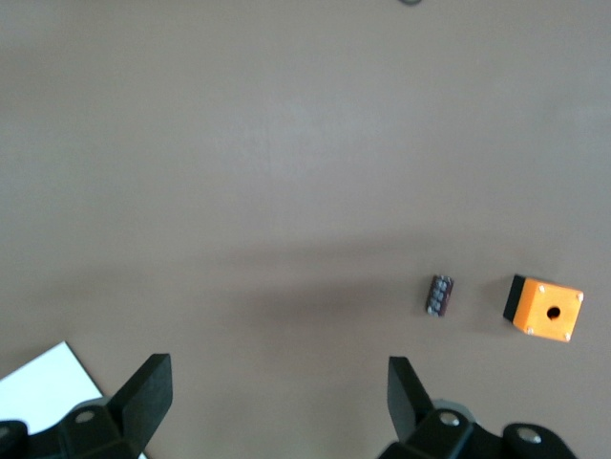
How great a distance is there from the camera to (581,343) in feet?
2.031

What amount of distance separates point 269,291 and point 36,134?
17.53 inches

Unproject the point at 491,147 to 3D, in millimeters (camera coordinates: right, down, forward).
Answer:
(288, -131, 577)

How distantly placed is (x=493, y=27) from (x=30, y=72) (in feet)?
2.338

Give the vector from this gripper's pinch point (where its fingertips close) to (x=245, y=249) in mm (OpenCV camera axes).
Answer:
(-90, -30, 437)

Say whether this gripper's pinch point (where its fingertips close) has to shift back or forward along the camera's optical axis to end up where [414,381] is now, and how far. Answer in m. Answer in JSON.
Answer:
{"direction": "back", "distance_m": 0.039}

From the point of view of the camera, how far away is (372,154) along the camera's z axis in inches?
22.83

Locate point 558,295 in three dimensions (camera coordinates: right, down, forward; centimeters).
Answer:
(37.4, 9.6, 54.7)

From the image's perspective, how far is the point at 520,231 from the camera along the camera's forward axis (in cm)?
59.4

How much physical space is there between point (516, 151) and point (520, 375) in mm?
377

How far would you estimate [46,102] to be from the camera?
1.876 ft

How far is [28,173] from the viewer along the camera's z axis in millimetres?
587

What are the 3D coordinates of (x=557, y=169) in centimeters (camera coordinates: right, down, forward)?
(39.5, -9.7, 58.1)

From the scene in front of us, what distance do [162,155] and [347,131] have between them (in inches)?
11.52

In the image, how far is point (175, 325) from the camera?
0.619 metres

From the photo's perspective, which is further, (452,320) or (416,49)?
(452,320)

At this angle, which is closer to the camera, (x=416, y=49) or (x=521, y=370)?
(x=416, y=49)

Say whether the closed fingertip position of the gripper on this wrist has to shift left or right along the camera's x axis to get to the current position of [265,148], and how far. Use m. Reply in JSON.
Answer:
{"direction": "left", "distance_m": 0.055}

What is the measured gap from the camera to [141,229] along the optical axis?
1.962ft

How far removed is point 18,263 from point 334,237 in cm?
52.5

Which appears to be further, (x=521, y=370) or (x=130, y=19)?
(x=521, y=370)

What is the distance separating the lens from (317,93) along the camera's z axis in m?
0.568

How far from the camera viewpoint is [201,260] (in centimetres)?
60.4

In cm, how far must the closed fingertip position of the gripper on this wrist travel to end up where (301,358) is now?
48.7

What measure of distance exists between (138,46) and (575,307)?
0.770m
